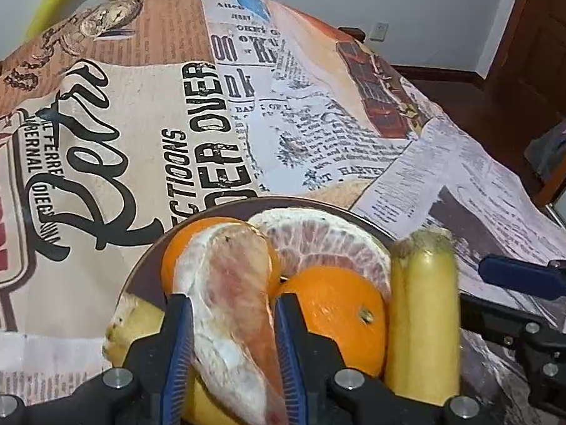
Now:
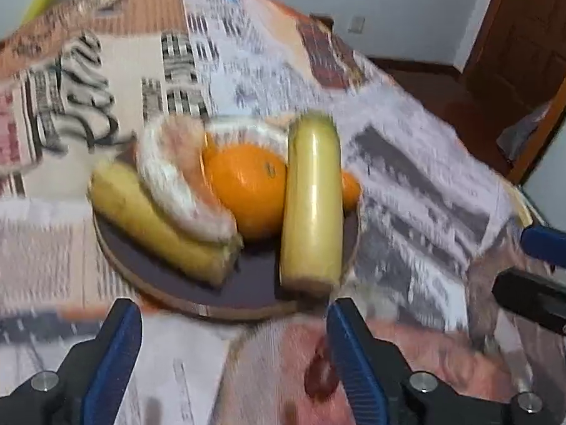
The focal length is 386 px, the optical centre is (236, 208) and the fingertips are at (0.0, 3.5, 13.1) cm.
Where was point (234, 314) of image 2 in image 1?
out of view
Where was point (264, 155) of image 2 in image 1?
[356, 288]
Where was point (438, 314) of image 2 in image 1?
out of view
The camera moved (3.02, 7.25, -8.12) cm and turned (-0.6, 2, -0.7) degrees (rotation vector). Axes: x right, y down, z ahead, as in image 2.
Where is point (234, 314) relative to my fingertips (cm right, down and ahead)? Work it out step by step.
Same point in image 1: out of view, so can't triangulate
Depth by eye ≈ 21.5 cm
Right of the camera ≈ -0.1 cm
Down from the camera ≈ 6.1 cm
From the fingertips = (right, down, depth) − fingertips = (-0.1, 6.1, 21.5) − (0.0, 3.5, 13.1) = (-0.1, 2.6, 8.4) cm
Between the fingers? no
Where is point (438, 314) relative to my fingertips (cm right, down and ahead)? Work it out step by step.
Same point in image 1: out of view, so can't triangulate
Depth by eye ≈ 23.5 cm
Right of the camera ≈ 14.0 cm
Down from the camera ≈ 7.4 cm
From the fingertips = (right, down, depth) − fingertips = (14.0, 7.4, 23.5) − (0.0, 3.5, 13.1) = (14.0, 3.9, 10.4) cm
Between the fingers? no
